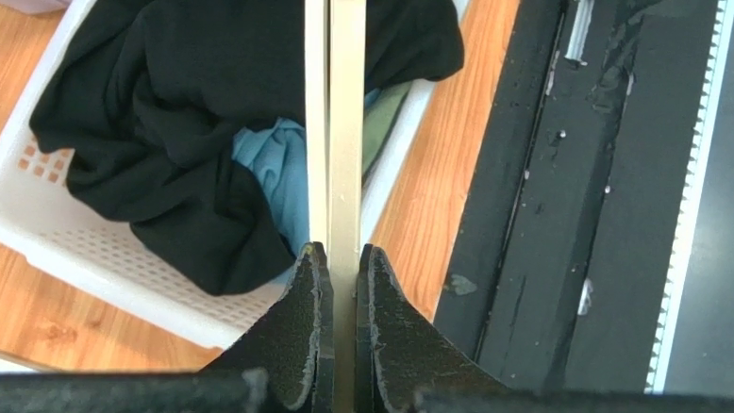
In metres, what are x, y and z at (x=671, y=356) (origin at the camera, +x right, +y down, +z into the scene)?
(0.217, 0.107, 0.445)

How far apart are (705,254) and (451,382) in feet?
1.48

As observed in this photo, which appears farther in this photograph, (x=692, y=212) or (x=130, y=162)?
(x=692, y=212)

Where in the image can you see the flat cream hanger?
(345, 53)

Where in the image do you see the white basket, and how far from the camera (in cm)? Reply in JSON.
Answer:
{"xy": [43, 223], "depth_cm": 42.3}

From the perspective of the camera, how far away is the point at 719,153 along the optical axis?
47.1 cm

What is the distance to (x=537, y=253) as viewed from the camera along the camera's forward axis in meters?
0.47

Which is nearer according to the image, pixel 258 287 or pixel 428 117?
pixel 258 287

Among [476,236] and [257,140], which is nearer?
[257,140]

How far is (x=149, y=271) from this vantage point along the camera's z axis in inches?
16.11

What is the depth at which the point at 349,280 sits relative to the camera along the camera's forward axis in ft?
0.39

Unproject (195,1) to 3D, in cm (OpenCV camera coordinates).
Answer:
(-10.5, -12.5, 36.6)

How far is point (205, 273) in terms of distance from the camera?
389 mm

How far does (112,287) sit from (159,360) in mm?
119

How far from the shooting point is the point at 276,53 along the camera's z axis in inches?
14.17

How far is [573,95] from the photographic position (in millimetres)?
495

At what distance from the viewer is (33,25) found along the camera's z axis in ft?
1.83

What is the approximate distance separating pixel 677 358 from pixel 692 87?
8.23 inches

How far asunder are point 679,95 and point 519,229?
166mm
